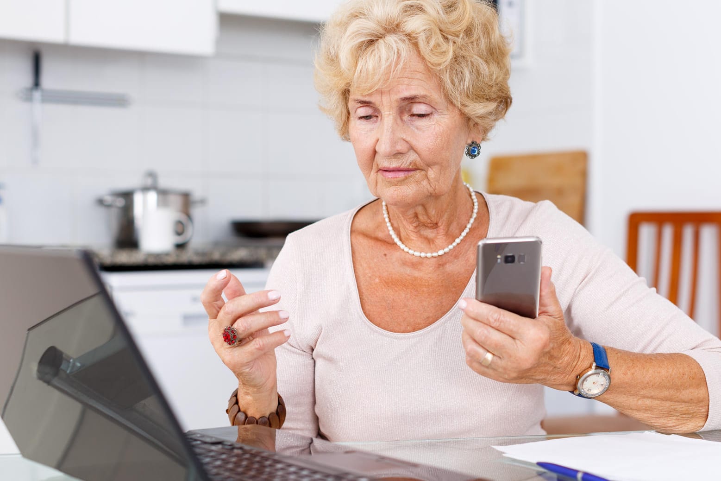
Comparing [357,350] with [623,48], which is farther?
[623,48]

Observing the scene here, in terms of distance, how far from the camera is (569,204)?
2799 millimetres

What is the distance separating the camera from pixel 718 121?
229cm

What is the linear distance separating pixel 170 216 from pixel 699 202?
1730 mm

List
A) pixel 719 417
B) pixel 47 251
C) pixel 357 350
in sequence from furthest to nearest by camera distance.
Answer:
pixel 357 350
pixel 719 417
pixel 47 251

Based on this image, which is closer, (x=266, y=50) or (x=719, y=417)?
(x=719, y=417)

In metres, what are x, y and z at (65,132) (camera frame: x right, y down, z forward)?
(-1.09, -0.40, 2.77)

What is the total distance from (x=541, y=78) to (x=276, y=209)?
1200mm

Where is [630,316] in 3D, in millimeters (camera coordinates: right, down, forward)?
(400, 112, 1110)

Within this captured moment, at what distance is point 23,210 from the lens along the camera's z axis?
2713mm

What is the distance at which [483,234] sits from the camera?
1.29m

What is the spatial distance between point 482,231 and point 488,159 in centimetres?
200

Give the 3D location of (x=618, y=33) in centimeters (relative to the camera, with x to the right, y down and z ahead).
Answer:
(92, -74, 267)

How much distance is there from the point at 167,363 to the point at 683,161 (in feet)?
5.83

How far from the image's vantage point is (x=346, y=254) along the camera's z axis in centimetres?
127

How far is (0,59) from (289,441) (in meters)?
2.38

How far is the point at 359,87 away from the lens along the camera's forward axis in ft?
3.83

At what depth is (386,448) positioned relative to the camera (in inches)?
33.0

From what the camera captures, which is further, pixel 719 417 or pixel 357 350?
pixel 357 350

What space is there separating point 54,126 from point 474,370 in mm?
2311

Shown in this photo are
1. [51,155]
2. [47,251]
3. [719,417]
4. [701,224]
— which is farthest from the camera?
[51,155]

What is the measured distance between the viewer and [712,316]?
2.34m

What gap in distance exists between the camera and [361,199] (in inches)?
128
